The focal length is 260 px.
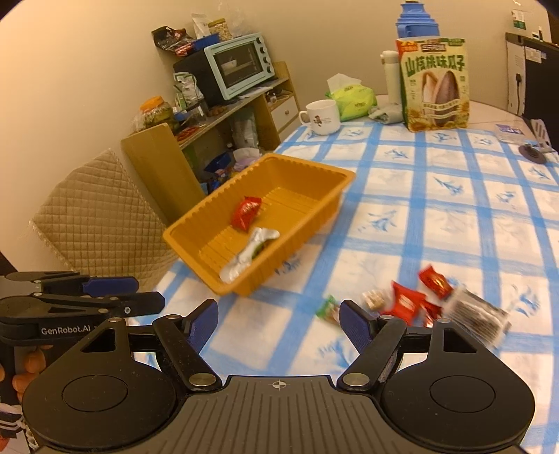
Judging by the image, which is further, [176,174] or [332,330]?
[176,174]

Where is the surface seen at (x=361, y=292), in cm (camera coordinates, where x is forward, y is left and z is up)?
(31.2, -10.3, -6.4)

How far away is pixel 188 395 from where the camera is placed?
5.2cm

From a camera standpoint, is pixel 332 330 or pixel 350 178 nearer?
pixel 332 330

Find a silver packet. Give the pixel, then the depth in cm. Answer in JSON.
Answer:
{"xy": [250, 250], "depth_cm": 38.3}

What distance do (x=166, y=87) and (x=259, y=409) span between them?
1432 millimetres

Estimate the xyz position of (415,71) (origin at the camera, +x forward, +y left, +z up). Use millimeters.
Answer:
(439, -308, 385)

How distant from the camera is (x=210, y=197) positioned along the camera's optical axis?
460mm

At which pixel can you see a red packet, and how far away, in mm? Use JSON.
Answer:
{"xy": [246, 213], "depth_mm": 453}

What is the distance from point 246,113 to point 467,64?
1077 mm

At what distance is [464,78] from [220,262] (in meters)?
0.70

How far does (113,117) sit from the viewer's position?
90.0cm

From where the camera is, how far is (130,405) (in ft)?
0.14

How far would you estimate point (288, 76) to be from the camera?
50.98 inches

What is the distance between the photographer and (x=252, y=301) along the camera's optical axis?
351mm

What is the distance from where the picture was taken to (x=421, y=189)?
405 mm

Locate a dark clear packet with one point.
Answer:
(479, 314)

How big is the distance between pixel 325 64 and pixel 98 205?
127.7 cm

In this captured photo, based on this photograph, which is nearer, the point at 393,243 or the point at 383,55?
the point at 393,243

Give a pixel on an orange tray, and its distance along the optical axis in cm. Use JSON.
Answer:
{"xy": [307, 164], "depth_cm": 44.2}

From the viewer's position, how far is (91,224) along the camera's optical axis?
0.77 m
